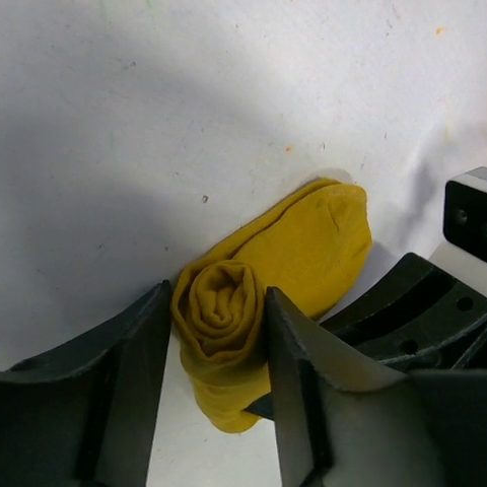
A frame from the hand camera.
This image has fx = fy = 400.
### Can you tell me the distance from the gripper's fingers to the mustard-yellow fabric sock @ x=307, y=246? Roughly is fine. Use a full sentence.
The straight-line distance between the gripper tips and the mustard-yellow fabric sock @ x=307, y=246 is 2 inches.

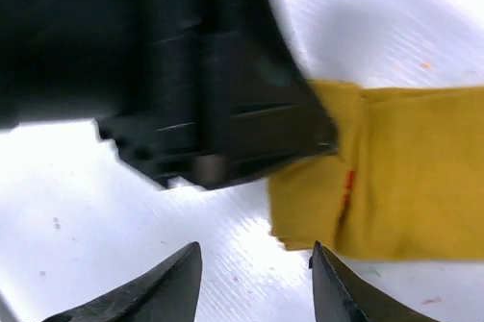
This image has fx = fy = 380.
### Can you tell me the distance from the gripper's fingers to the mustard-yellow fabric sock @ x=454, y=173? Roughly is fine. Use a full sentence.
The straight-line distance between the gripper tips and the mustard-yellow fabric sock @ x=454, y=173 is 4 inches.

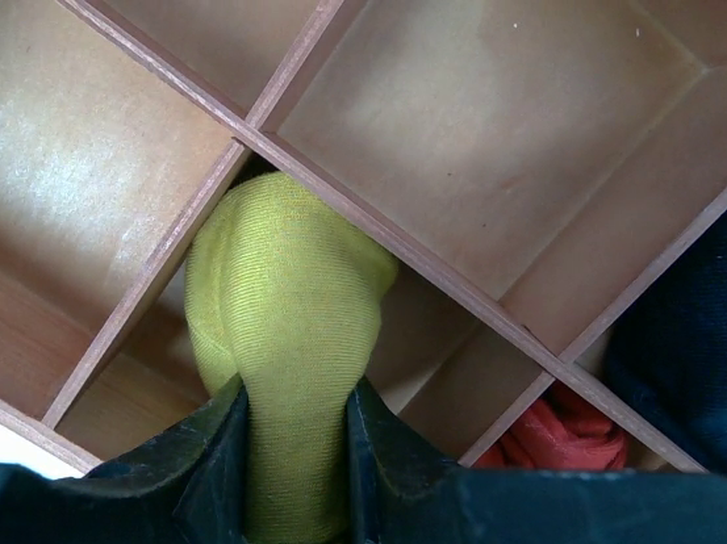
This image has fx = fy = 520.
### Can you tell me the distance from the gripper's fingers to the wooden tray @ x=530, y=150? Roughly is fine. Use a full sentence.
The straight-line distance between the gripper tips and the wooden tray @ x=530, y=150 is 3 inches.

